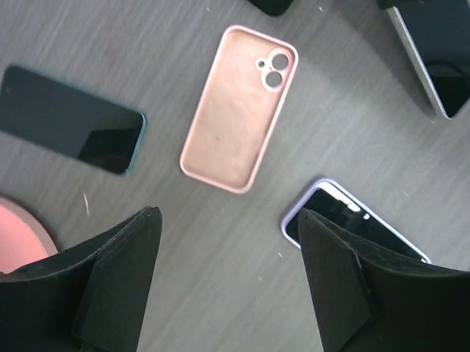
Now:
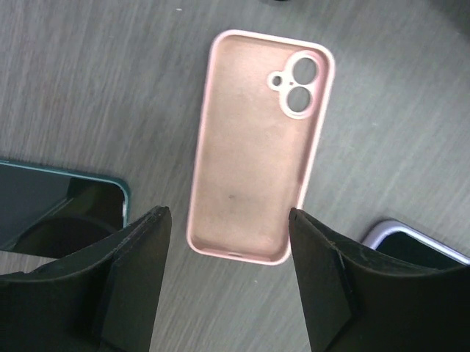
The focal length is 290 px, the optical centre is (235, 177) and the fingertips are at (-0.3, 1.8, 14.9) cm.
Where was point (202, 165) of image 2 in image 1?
[201, 112]
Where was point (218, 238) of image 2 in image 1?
[202, 167]
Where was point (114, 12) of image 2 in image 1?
[167, 3]
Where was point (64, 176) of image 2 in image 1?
[104, 102]
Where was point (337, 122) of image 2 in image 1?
[297, 100]
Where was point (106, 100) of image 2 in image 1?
[148, 56]
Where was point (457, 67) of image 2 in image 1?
[378, 77]
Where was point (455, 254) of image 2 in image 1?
[371, 211]
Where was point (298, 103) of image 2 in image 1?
[273, 81]
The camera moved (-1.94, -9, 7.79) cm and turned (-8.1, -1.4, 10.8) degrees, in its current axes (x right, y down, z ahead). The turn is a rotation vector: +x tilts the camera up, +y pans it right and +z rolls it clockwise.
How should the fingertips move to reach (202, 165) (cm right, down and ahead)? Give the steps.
Same point in image 1: (201, 112)
Lens distortion: small
Without the rotation = (201, 112) rotated by (8.1, 1.4, -10.8) degrees = (191, 75)
Disparity in y = 75 − 165 = -90 px
Pixels from centre = 75 − 177 = -102 px
Depth = (focal length × move down − pixels from centre × move ahead) / disparity = (290 × (-9) − (-102) × 7.79) / (-90) = (-2610 − (-794.58)) / (-90) = -1815.42 / (-90) = 20.2 cm
Right of the camera = (x − centre x) × depth / focal length = (202 − 235) × 20.2 / 290 = -2.3 cm
Down from the camera = (y − centre y) × depth / focal length = (165 − 177) × 20.2 / 290 = -0.8 cm
Offset = (right, down, depth) − fingertips = (-2.3, -0.8, 20.2) − (-0.3, 1.8, 14.9) = (-2.0, -2.6, 5.3) cm
Would closing now pinch that exact spot? no
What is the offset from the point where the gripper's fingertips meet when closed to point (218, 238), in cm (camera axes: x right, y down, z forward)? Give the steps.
Same point in image 1: (202, 167)
Lens distortion: small
Without the rotation = (202, 167) rotated by (8.1, 1.4, -10.8) degrees = (204, 132)
Disparity in y = 132 − 238 = -106 px
Pixels from centre = 132 − 177 = -45 px
Depth = (focal length × move down − pixels from centre × move ahead) / disparity = (290 × (-9) − (-45) × 7.79) / (-106) = (-2610 − (-350.55)) / (-106) = -2259.45 / (-106) = 21.3 cm
Right of the camera = (x − centre x) × depth / focal length = (218 − 235) × 21.3 / 290 = -1.2 cm
Down from the camera = (y − centre y) × depth / focal length = (238 − 177) × 21.3 / 290 = 4.5 cm
Offset = (right, down, depth) − fingertips = (-1.2, 4.5, 21.3) − (-0.3, 1.8, 14.9) = (-0.9, 2.7, 6.4) cm
Would closing now pinch that exact spot? no
